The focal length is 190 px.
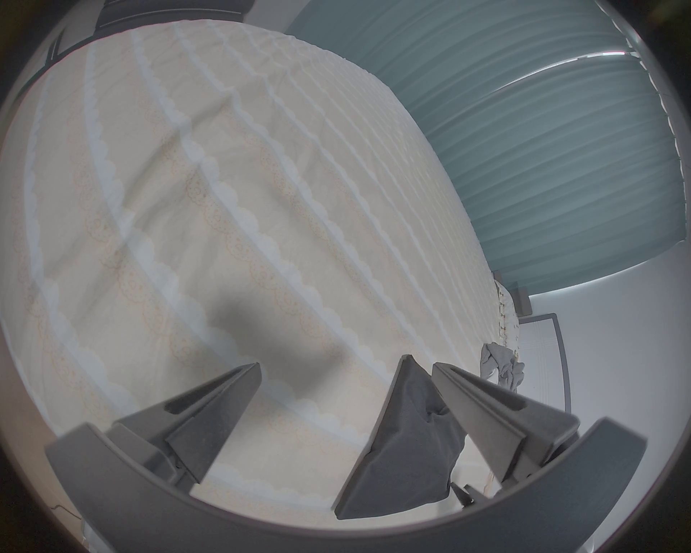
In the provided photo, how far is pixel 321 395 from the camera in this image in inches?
5.70

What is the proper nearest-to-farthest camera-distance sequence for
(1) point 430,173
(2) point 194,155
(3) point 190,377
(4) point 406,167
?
(3) point 190,377, (2) point 194,155, (4) point 406,167, (1) point 430,173

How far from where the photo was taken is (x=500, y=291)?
1.115 metres

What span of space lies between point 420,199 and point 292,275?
1.297 ft

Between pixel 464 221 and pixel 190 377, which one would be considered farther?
pixel 464 221

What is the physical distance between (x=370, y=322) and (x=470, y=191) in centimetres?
149.7

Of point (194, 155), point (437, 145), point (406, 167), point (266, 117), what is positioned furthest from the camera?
point (437, 145)

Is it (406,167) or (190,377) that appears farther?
(406,167)

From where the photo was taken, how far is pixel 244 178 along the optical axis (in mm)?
144

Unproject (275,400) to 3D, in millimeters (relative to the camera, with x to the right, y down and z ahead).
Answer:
(-52, 93, 120)

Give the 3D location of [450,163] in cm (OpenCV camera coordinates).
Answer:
(77.6, -82.9, 112.8)

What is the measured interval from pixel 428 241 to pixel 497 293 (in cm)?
118.6

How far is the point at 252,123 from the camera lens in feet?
0.515

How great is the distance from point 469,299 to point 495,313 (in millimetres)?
630

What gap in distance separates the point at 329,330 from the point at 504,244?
1738mm

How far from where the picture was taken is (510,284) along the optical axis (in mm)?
1392

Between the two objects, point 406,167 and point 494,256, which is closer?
point 406,167

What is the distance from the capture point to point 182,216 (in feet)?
0.344

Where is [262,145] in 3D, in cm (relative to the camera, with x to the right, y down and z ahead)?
(-8.5, -13.6, 16.1)

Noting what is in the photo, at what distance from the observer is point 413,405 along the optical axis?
19.8cm

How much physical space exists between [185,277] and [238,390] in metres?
0.083

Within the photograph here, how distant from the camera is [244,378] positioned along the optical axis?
0.075 meters

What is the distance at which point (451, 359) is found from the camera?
332 millimetres
